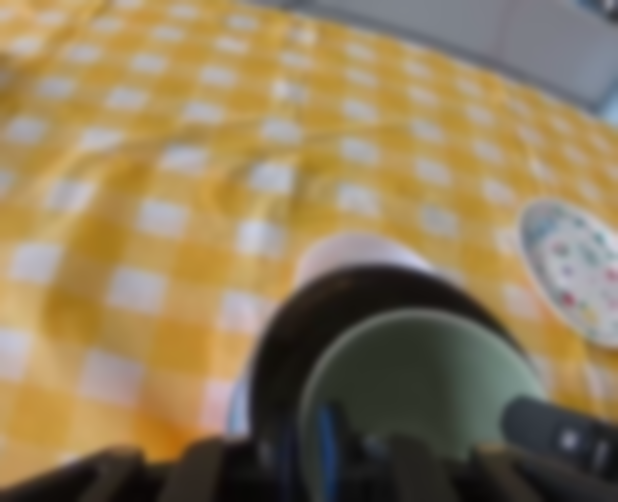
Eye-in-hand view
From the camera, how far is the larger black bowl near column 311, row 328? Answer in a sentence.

From the lens, the larger black bowl near column 311, row 328 is about 179 mm away.

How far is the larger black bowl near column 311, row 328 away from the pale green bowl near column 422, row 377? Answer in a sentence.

The Euclidean distance from the larger black bowl near column 311, row 328 to the pale green bowl near column 422, row 377 measures 45 mm.

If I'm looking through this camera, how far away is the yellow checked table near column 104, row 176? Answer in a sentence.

The yellow checked table near column 104, row 176 lies at roughly 325 mm from the camera.

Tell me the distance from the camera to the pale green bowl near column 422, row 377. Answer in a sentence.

The range from the camera to the pale green bowl near column 422, row 377 is 183 mm.

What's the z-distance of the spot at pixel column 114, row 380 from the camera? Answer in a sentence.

Judging by eye, the spot at pixel column 114, row 380 is 243 mm from the camera.

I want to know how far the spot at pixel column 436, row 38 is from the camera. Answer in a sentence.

The z-distance from the camera to the spot at pixel column 436, row 38 is 1558 mm.

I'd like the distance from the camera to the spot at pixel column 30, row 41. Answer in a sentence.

In this image, the depth of the spot at pixel column 30, row 41 is roughly 407 mm.

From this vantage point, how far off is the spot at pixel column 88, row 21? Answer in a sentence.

Measured from the camera, the spot at pixel column 88, row 21 is 446 mm away.

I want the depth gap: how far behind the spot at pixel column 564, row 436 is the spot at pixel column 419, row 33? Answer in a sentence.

The distance from the camera to the spot at pixel column 419, row 33 minus the distance to the spot at pixel column 564, row 436 comes out to 1399 mm.

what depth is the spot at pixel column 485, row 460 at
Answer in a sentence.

From the viewpoint of this photo, the spot at pixel column 485, row 460 is 88 mm away.

